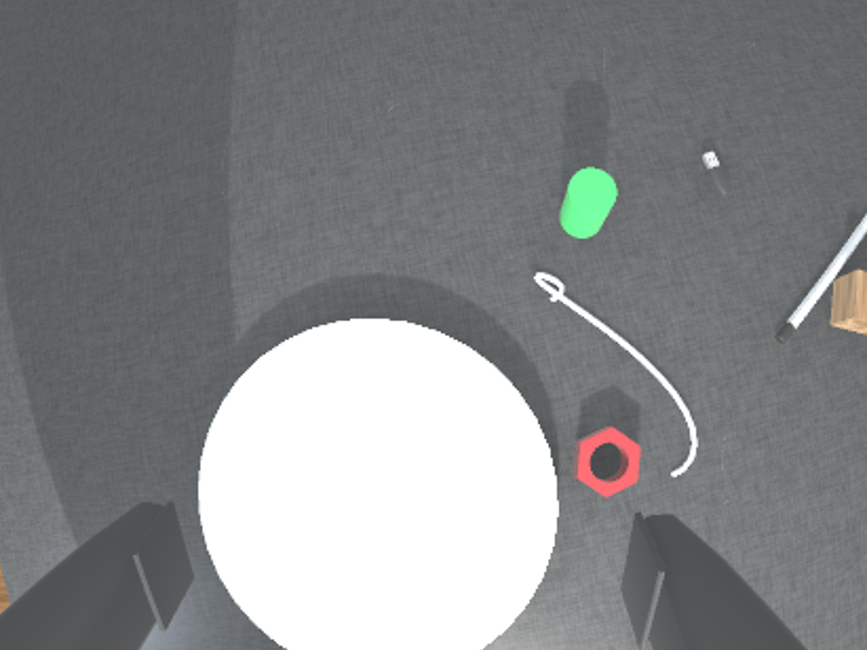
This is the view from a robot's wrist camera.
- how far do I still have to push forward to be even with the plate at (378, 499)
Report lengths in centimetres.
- ~25.0 centimeters
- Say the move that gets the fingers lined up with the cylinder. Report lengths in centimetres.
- 8.6 centimeters to the right, then 2.7 centimeters up
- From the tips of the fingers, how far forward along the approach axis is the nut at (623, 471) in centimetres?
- ~24.2 centimeters
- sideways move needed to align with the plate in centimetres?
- 4.3 centimeters to the left
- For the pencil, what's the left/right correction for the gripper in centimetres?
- 27.4 centimeters to the right
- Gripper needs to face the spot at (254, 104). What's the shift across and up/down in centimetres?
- 15.2 centimeters to the left, then 9.7 centimeters up
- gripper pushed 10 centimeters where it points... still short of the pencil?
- Yes
